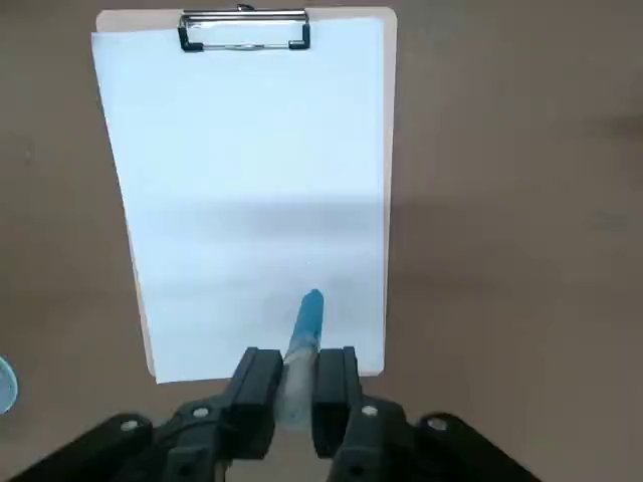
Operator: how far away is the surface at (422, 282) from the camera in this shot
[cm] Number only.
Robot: 34.3
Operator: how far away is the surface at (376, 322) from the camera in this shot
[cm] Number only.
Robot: 35.1
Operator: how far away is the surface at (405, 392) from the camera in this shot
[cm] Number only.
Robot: 37.5
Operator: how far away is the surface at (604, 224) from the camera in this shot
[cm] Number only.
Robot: 32.9
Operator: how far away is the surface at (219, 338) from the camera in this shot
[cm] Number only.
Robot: 35.6
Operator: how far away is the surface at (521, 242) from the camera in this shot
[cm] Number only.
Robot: 33.3
